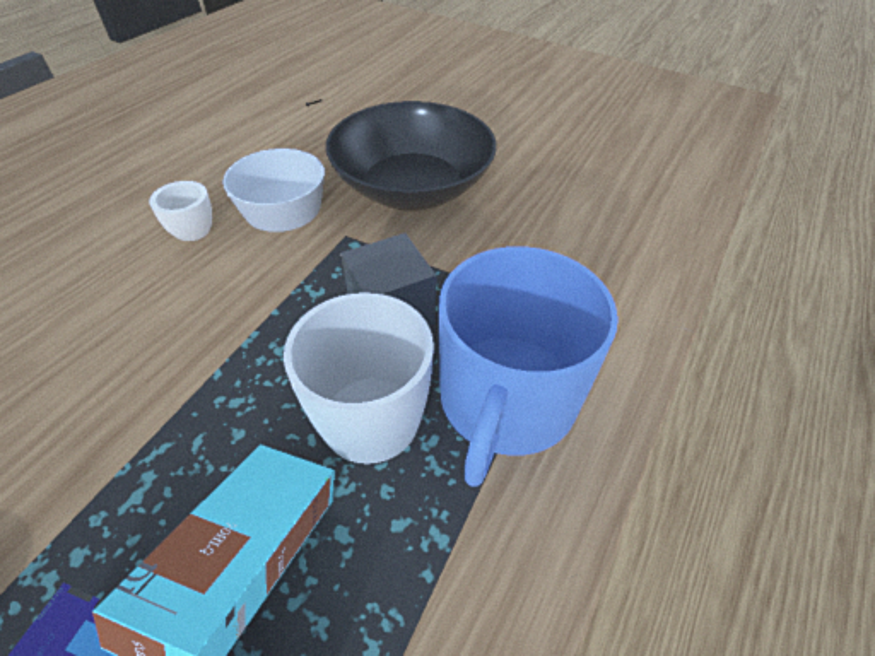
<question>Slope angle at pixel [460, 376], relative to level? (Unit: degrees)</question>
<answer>89</answer>
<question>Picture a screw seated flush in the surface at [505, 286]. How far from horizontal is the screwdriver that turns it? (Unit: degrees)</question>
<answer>1</answer>
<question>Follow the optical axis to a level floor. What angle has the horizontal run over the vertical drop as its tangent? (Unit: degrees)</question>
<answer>40</answer>
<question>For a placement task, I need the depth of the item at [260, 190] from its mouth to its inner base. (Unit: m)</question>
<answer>0.03</answer>
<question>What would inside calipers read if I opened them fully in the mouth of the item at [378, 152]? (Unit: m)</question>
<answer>0.15</answer>
